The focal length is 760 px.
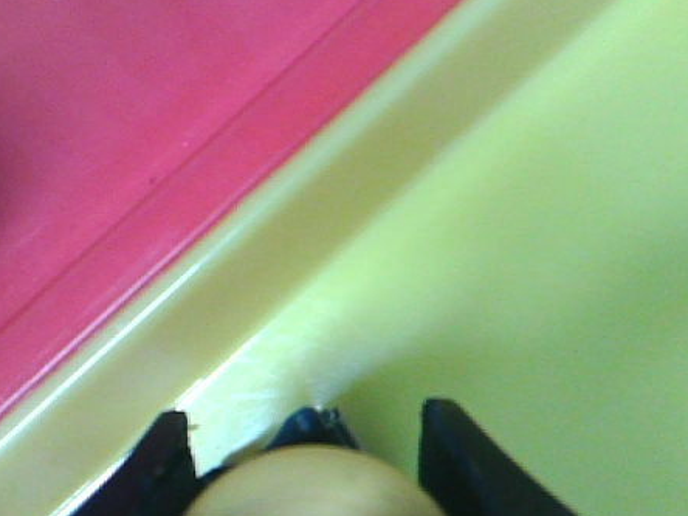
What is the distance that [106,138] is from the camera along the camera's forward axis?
0.19 meters

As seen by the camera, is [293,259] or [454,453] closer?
[454,453]

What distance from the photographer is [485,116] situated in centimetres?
17.7

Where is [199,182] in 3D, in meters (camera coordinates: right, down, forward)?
(-0.029, -0.015, 0.150)

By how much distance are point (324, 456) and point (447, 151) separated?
0.10m

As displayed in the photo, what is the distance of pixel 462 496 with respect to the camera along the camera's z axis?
90 millimetres

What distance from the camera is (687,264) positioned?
16.8 cm

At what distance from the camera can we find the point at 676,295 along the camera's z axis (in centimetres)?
16.7

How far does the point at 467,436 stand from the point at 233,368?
8.6 centimetres

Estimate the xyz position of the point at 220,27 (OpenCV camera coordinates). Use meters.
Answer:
(-0.030, -0.057, 0.188)

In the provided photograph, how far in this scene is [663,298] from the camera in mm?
168

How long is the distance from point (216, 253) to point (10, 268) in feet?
0.21

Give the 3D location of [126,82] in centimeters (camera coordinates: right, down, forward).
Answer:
(-5.4, -4.4, 18.8)

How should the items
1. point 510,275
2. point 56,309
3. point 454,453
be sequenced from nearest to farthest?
point 454,453, point 56,309, point 510,275

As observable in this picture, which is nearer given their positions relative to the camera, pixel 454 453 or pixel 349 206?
pixel 454 453

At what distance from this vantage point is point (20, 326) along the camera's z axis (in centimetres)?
15.1

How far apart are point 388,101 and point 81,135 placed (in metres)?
0.08

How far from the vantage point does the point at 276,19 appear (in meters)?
0.19

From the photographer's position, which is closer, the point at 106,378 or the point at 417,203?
the point at 106,378

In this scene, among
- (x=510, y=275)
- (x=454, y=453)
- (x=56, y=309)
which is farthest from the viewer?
(x=510, y=275)

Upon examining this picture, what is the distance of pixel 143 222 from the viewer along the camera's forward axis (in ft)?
0.49

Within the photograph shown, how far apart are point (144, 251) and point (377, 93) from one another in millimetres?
55
